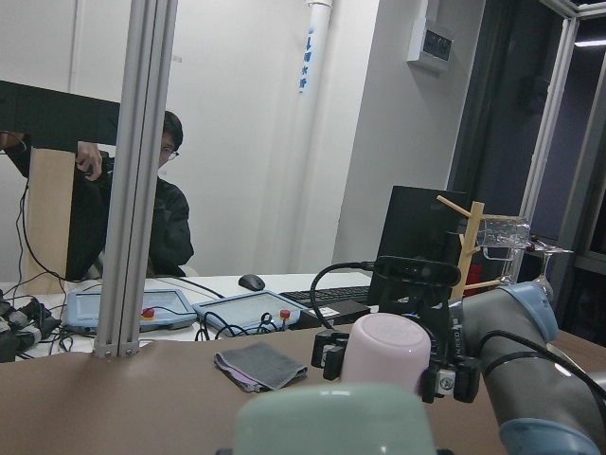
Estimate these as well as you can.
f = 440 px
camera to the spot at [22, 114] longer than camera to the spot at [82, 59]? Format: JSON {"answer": false}
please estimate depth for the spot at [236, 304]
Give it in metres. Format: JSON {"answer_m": 1.29}
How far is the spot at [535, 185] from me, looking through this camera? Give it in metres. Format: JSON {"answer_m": 1.35}
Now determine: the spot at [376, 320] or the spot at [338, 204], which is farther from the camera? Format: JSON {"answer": "spot at [338, 204]"}
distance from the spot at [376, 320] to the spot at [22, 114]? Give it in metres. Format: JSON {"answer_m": 1.10}
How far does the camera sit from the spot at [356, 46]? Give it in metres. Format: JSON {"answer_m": 2.53}
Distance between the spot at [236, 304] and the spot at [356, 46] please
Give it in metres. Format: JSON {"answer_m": 1.84}
